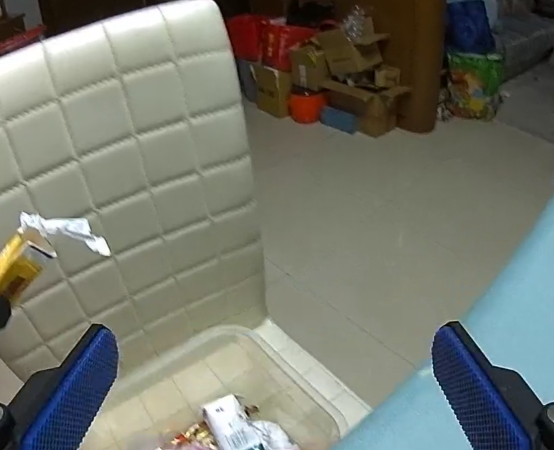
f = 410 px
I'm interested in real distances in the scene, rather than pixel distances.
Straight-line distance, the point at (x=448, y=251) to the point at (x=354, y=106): 1.02 meters.
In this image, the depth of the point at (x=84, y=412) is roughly 0.09 meters.
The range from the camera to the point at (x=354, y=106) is 2.11 meters.
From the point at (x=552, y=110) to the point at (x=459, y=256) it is 1.90 meters.
